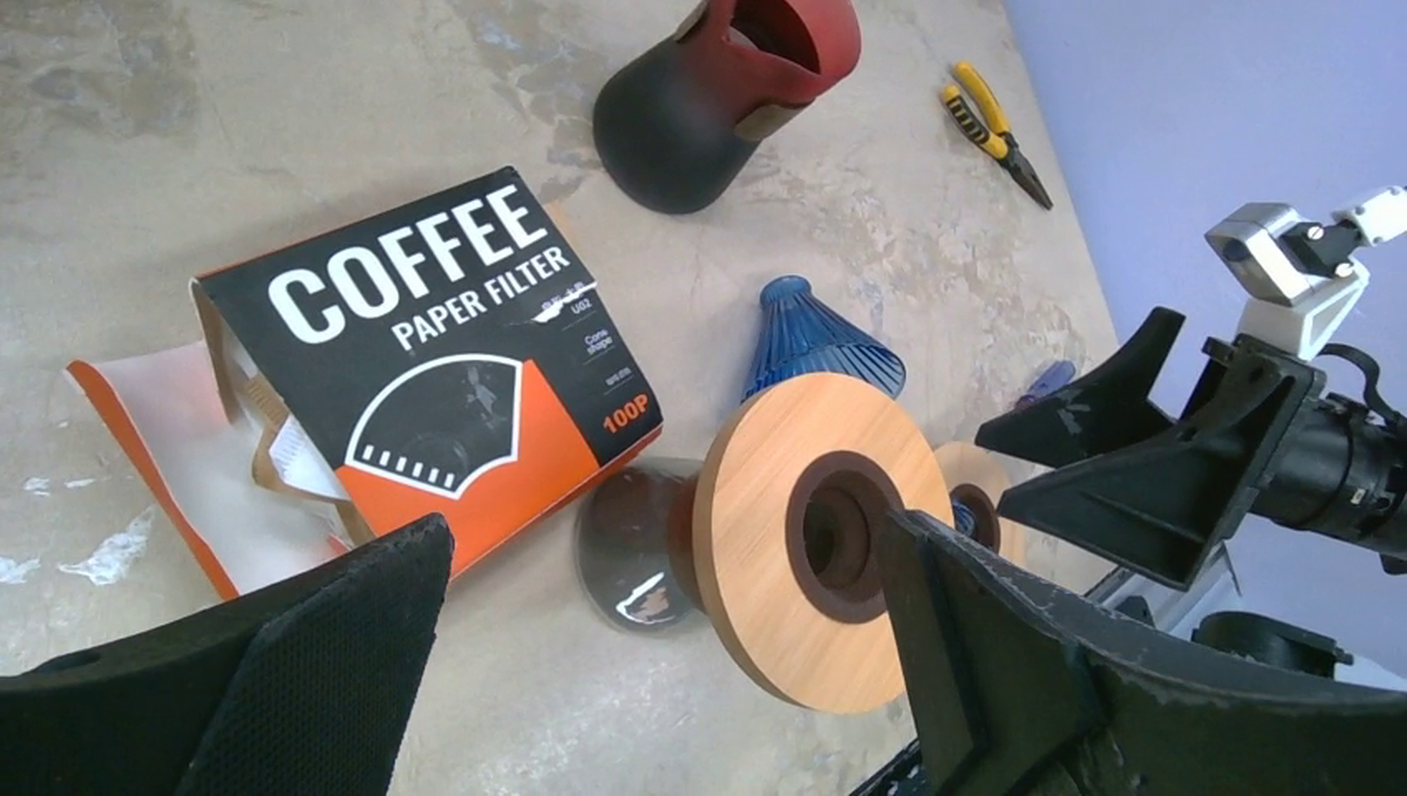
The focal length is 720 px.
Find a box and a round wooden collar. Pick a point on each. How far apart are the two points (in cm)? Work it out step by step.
Box: pixel (417, 385), depth ≈ 26.5 cm
Round wooden collar: pixel (818, 463), depth ≈ 25.1 cm
Difference in the image plane ≈ 15.0 cm
Depth difference = 26.5 − 25.1 = 1.4 cm
Total distance = √(difference in the image plane² + depth difference²) = √(15.0² + 1.4²) = 15.1 cm
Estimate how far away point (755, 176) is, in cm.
46.4
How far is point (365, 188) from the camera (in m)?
0.321
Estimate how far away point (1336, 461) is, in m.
0.310
